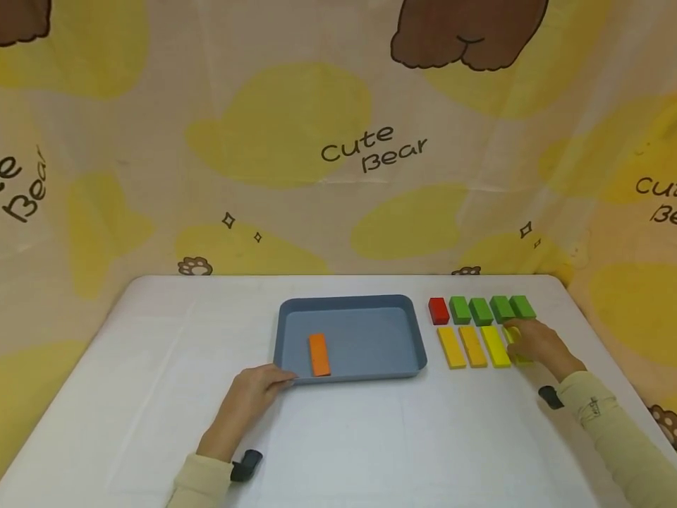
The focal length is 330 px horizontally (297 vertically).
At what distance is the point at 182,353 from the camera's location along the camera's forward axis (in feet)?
2.146

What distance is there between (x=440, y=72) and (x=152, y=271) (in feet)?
2.366

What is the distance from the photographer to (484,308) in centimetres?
69.2

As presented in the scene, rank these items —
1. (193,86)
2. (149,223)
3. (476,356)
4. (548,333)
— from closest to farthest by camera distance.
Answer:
(193,86)
(548,333)
(476,356)
(149,223)

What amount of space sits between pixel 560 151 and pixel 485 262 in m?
0.304

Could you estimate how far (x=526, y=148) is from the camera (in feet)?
1.889

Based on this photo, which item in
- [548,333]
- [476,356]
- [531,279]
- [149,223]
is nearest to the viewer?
[548,333]

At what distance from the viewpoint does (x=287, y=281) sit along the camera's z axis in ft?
2.535

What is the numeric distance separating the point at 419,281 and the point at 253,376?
45.7 centimetres

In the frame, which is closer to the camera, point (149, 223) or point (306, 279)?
point (149, 223)

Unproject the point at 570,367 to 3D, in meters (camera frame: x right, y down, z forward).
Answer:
(0.347, 0.188, 0.476)

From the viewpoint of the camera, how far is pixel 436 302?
0.706 metres

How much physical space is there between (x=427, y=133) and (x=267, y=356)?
0.535 metres

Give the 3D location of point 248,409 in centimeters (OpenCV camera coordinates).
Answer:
(-12.6, 24.4, 48.1)

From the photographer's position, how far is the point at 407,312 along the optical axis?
706 millimetres

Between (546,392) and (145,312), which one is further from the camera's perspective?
(145,312)

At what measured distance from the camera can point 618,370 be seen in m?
0.600

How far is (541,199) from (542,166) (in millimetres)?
87

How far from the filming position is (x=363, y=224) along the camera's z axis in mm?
690

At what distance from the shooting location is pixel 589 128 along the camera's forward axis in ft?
1.825

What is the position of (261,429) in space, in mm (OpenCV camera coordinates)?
(-122, 311, 543)

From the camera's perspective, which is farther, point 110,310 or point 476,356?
point 110,310

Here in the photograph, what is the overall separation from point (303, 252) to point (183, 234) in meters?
0.249
